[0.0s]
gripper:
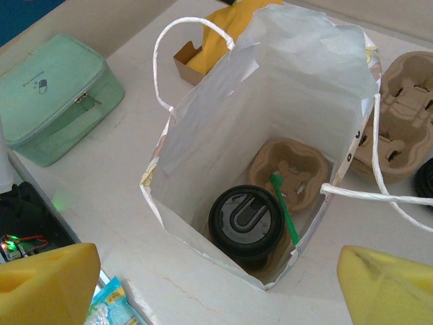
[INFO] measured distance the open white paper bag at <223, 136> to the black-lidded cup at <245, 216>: 10 centimetres
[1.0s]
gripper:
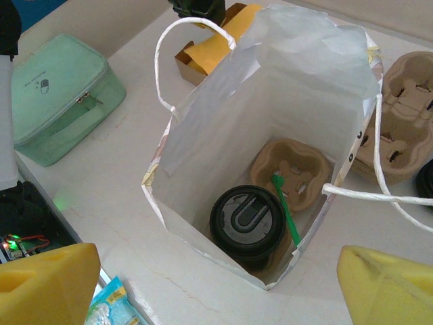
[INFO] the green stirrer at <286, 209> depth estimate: 33 centimetres
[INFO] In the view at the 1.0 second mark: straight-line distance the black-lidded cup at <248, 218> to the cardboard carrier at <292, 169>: 17 centimetres
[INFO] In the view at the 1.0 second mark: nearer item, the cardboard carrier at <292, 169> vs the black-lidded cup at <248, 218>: the black-lidded cup
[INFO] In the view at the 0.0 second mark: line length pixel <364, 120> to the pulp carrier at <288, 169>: 27 centimetres
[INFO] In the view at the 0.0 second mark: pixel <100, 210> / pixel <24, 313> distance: 46 centimetres
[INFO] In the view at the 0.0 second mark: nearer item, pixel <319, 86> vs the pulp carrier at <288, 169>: pixel <319, 86>
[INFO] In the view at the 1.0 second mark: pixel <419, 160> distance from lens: 34 centimetres
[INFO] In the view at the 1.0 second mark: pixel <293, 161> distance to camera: 43 centimetres
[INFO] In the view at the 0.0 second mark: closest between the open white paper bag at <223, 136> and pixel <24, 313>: pixel <24, 313>
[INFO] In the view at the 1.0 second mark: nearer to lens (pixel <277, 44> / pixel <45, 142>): pixel <277, 44>
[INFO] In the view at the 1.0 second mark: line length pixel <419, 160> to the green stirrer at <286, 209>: 19 centimetres
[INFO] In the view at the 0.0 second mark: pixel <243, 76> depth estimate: 27 centimetres
